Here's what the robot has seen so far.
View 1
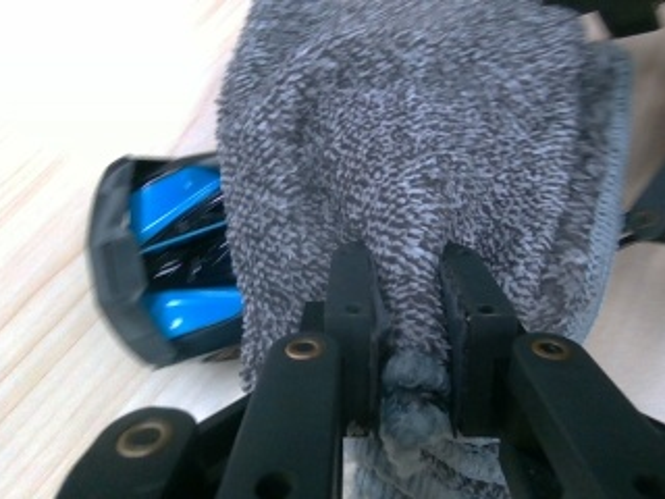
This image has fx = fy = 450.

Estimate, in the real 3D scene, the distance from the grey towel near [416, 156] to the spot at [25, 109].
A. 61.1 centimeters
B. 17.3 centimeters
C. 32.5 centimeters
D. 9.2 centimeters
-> B
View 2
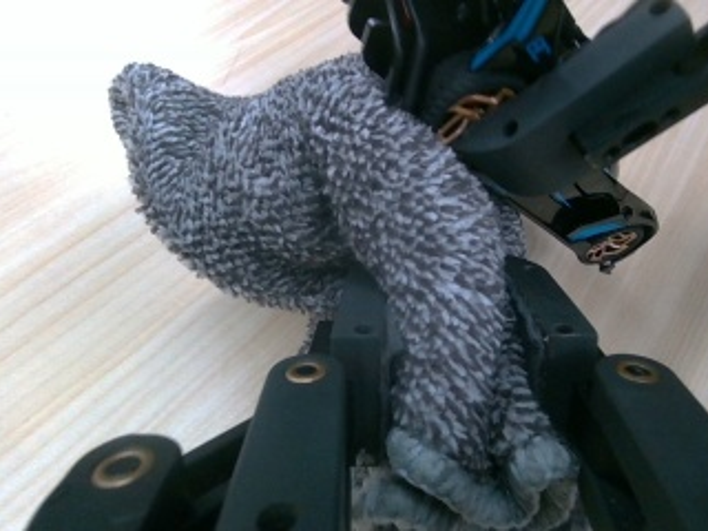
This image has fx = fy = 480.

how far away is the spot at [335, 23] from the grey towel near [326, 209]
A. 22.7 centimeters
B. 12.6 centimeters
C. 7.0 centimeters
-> A
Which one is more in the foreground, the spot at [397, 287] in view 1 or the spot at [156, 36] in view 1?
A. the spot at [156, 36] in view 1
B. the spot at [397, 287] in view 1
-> B
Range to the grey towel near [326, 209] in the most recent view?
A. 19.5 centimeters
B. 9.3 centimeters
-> B
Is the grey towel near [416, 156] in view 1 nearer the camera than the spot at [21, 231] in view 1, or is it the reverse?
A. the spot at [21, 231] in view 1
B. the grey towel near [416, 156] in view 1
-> B
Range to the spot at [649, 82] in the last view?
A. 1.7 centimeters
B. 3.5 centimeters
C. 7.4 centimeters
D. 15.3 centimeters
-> C
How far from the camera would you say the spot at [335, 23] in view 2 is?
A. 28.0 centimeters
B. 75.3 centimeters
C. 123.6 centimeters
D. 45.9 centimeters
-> A
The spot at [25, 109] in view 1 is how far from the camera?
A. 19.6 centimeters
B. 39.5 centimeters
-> A
